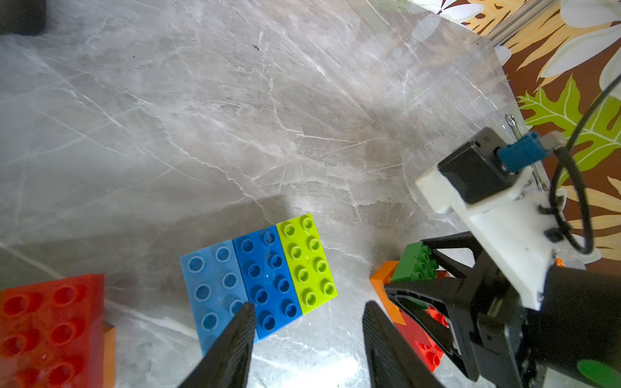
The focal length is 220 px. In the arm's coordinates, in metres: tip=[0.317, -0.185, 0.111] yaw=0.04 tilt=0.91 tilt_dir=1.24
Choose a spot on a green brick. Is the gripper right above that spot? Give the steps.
Green brick: at (302, 247)
Spot straight below the gripper: (271, 302)
Offset right in the image ~ 0.022 m
Offset up in the image ~ 0.035 m
Image right, in the arm's axes = (cos(yaw), sin(yaw)) = (cos(0.04), sin(0.04)) = (0.999, 0.040)
Image up, in the arm's axes = (-sin(yaw), cos(yaw)) = (-0.040, 0.999)
Move = offset right * image right + offset up * image up = 0.022 * (0.999, 0.040) + 0.035 * (-0.040, 0.999) = (0.021, 0.036) m
Target = tip + move = (0.317, -0.185) + (0.021, 0.036) = (0.338, -0.149) m
Distance to move = sqrt(0.021**2 + 0.036**2) = 0.042 m
Lined up (within 0.02 m)? 0.042 >= 0.02, so no
